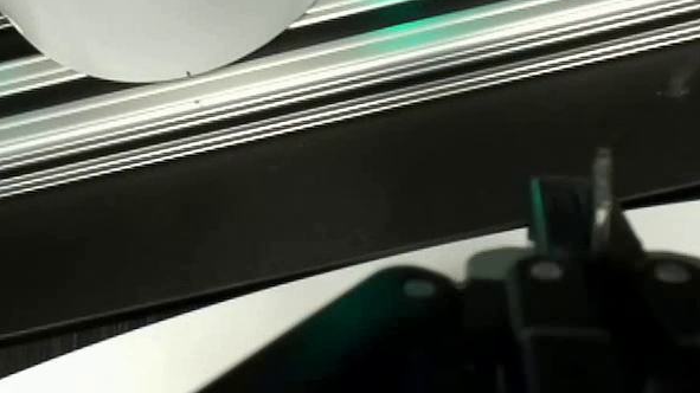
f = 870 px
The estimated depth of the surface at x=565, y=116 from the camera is 31.5 cm.
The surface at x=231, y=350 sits 31.5 cm from the camera.
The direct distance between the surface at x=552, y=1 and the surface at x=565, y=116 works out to 4.6 cm.
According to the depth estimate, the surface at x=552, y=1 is 28.8 cm from the camera.
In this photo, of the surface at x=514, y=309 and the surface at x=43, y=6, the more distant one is the surface at x=43, y=6.
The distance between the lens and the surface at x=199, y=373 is 31.5 cm.
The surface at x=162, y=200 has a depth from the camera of 33.5 cm.
